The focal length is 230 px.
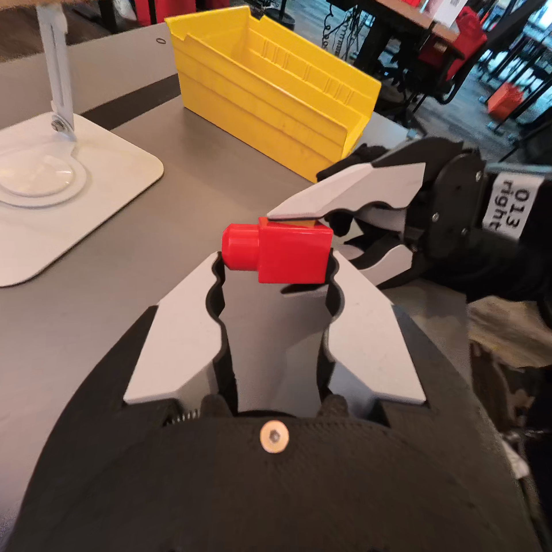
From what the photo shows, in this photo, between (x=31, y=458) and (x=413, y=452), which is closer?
(x=413, y=452)

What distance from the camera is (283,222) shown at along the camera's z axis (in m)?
0.127

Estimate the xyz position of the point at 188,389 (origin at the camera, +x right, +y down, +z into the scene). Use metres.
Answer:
(-0.024, 0.031, 0.063)

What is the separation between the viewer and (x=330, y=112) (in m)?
0.461

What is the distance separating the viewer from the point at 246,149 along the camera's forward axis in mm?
384

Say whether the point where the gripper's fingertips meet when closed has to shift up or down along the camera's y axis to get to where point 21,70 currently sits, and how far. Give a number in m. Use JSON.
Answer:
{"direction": "up", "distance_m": 0.278}

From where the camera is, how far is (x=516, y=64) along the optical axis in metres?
4.017

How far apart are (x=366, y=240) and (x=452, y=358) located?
0.222m

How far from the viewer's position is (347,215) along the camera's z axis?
0.638 feet

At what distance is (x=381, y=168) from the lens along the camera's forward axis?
131mm

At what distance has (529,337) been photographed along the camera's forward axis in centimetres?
140.2

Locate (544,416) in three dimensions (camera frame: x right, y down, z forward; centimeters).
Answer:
(31.9, 16.7, 27.5)

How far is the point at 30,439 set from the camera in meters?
0.164

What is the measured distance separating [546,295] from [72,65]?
777mm

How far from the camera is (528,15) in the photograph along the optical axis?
1450mm

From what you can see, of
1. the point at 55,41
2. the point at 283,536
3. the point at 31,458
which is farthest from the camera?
the point at 55,41

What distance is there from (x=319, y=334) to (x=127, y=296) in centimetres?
20.3

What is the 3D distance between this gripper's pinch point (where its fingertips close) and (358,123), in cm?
41.4

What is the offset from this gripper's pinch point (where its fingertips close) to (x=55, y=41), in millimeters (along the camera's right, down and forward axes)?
(-194, -190, 51)

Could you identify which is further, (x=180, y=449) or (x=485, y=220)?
(x=485, y=220)

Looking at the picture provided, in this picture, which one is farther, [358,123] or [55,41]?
[358,123]

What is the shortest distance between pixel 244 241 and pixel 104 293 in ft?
0.600

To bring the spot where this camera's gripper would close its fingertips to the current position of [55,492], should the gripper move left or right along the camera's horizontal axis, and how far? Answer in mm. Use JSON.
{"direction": "left", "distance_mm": 43}

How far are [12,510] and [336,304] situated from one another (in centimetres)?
24.3

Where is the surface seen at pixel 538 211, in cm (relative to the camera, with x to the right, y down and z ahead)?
(15.4, -3.8, 13.6)

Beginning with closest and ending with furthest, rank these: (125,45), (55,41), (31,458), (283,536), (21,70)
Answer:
(283,536)
(31,458)
(55,41)
(21,70)
(125,45)

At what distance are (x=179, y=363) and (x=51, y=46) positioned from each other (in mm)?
321
